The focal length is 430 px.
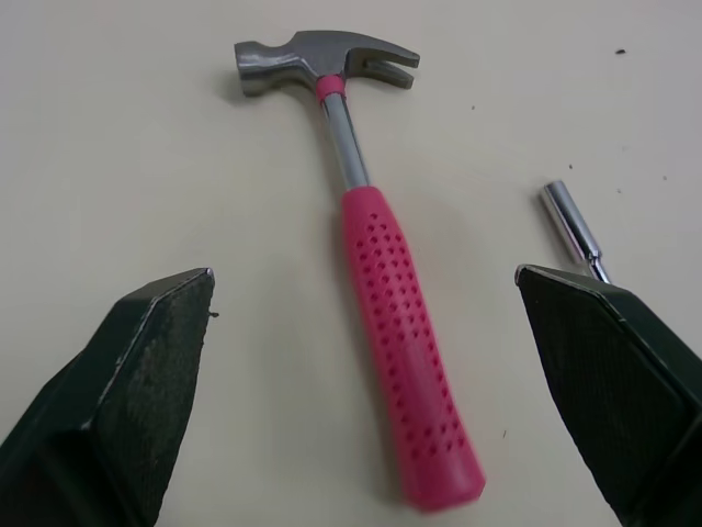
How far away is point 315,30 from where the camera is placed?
19.8cm

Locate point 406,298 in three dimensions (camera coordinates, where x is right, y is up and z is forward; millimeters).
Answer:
(17, -11, 136)

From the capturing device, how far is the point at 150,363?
0.066 m

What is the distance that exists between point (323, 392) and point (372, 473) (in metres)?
0.028

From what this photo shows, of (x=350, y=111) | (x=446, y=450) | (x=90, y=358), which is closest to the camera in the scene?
(x=90, y=358)

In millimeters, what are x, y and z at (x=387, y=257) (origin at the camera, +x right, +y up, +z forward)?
(12, 2, 140)

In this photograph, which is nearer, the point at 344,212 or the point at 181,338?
the point at 181,338

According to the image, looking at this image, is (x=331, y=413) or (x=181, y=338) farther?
(x=331, y=413)

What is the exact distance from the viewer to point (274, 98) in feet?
0.598

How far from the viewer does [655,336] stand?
6.3 cm

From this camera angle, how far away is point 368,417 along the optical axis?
134 millimetres

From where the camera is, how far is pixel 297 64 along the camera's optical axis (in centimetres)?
17.9

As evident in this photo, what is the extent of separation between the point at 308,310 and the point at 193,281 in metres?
0.064

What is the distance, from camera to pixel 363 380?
0.456 feet

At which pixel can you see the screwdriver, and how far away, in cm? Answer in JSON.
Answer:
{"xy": [573, 225], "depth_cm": 15.8}

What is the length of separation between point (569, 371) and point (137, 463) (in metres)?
0.075

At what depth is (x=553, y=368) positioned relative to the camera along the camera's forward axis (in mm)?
86
